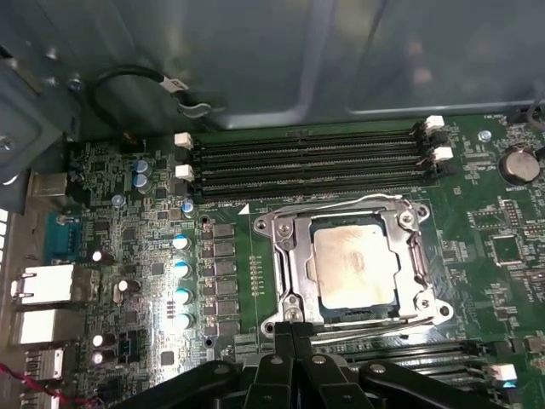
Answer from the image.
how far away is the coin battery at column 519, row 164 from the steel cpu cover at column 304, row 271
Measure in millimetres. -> 146
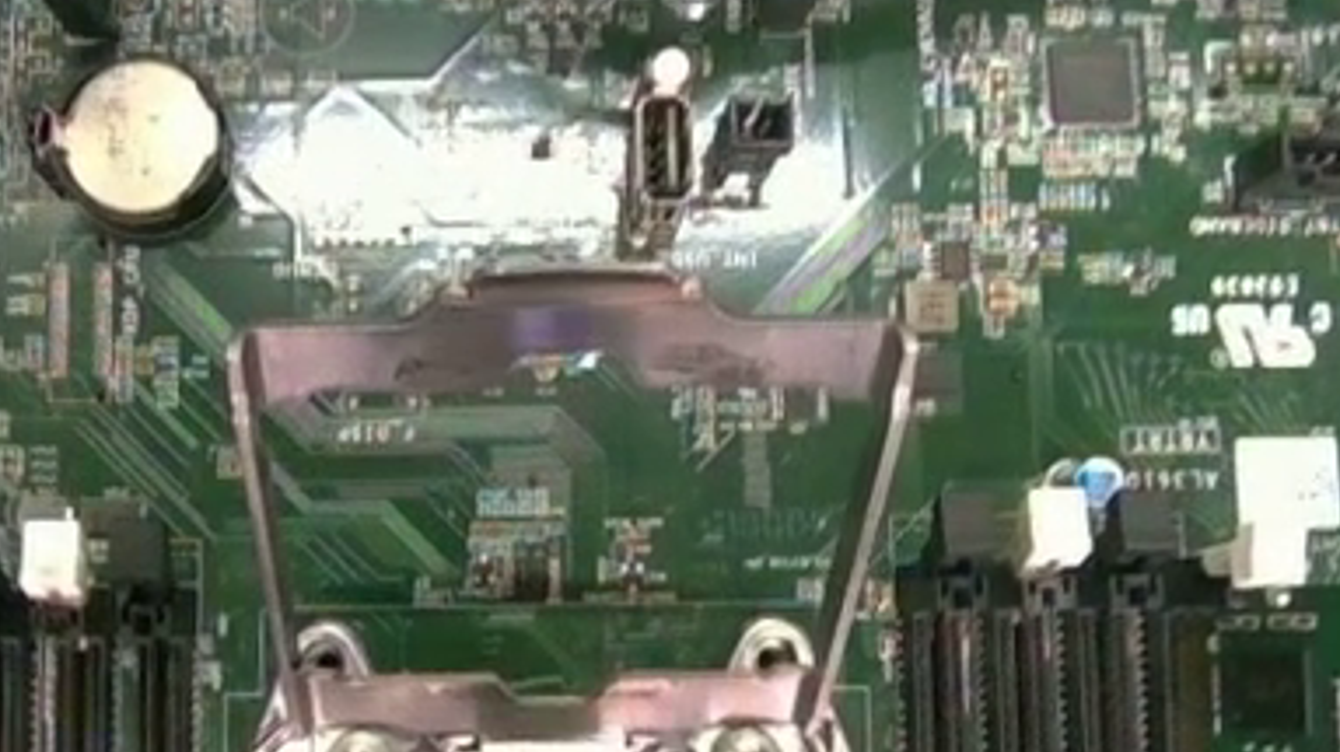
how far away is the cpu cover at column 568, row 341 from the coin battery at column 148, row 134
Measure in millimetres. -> 81
